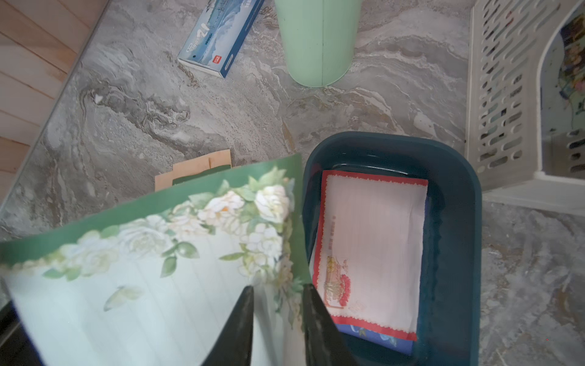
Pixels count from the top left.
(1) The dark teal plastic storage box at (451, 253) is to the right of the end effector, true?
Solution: Yes.
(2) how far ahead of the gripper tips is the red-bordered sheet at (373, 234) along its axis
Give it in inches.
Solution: Approx. 5.6 inches.
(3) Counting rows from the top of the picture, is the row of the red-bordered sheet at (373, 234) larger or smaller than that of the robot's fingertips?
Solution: The row number is smaller for the red-bordered sheet at (373, 234).
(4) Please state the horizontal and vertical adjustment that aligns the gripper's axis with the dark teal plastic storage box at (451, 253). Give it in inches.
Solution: Shift 6.8 inches right and 2.6 inches down.
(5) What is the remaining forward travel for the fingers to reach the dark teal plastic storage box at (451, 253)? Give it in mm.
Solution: Approx. 93 millimeters.
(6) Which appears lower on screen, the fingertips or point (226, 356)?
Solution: Point (226, 356) is lower in the image.
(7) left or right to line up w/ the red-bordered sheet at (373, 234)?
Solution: From what I can see, right.
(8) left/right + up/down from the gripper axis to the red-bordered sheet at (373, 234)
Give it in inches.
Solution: You'd move 4.6 inches right and 3.3 inches down.
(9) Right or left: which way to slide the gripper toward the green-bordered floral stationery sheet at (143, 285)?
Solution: Hmm, left.
